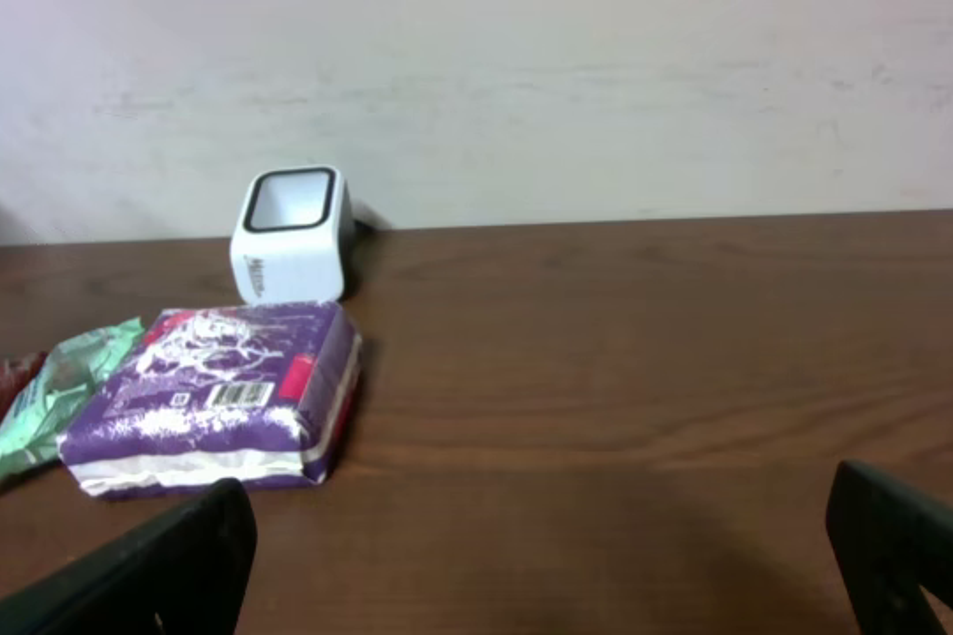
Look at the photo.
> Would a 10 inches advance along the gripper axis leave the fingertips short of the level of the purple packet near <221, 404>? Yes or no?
no
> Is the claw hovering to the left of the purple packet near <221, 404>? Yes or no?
no
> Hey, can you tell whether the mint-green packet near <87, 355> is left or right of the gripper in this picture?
left
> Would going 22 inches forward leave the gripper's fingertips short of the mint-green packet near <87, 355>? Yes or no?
no
